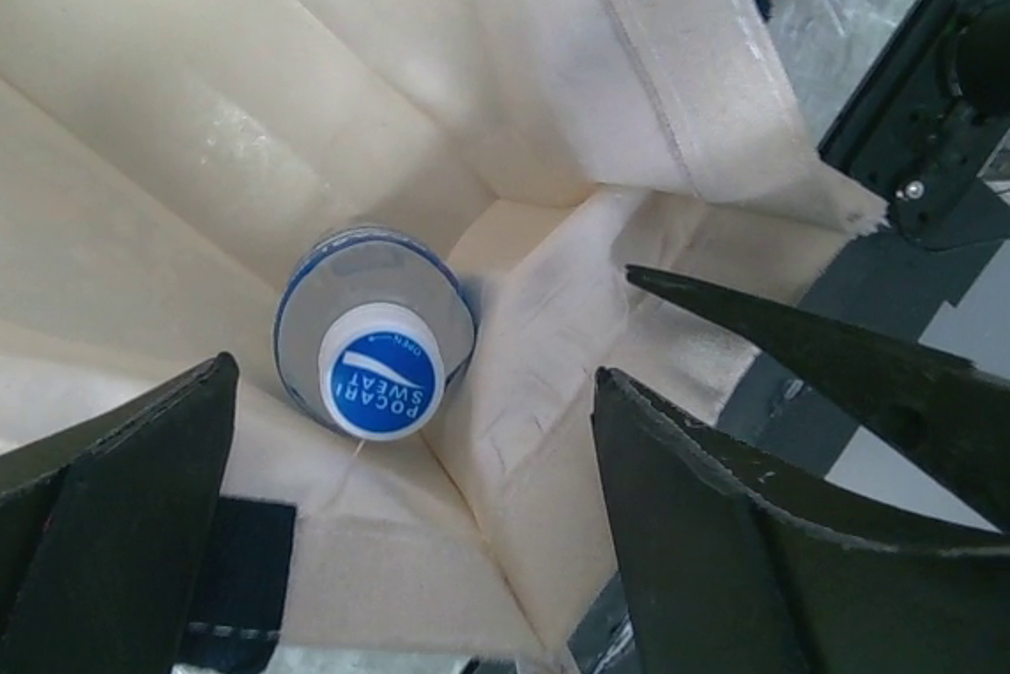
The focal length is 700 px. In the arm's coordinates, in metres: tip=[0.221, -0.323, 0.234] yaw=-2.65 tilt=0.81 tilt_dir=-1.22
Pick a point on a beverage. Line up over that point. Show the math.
Beverage: pixel (381, 368)
Where the gripper would land: (407, 365)
Error right in the picture ≈ -0.006 m
Error up in the picture ≈ 0.000 m
Picture right, in the arm's axes = (cos(yaw), sin(yaw)) = (cos(-2.65), sin(-2.65)) = (-0.882, -0.472)
Picture up, in the arm's axes = (-sin(yaw), cos(yaw)) = (0.472, -0.882)
Move = error right · picture right + error up · picture up = -0.006 · (-0.882, -0.472) + 0.000 · (0.472, -0.882) = (0.005, 0.003) m
New position = tip + move = (0.221, -0.323) + (0.005, 0.003) = (0.226, -0.320) m
Length of the move = √(0.005² + 0.003²) = 0.006 m
Lined up already (within 0.02 m)? 0.006 < 0.02, so yes
